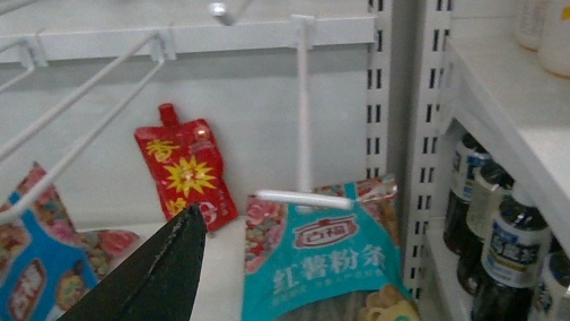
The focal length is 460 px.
Prompt: What vertical offset, in the gripper frame, lies between the teal snack bag at (326, 294) and the gripper's approach axis?
(A) down: 0.306 m
(B) up: 0.306 m
Response: A

Prompt: You're trying to reach the teal snack bag at (326, 294). Move left or right?
(A) right
(B) left
Response: B

Prompt: I want to know how far the teal snack bag at (326, 294) is from the camera.
(A) 0.317 m
(B) 0.454 m
Response: B

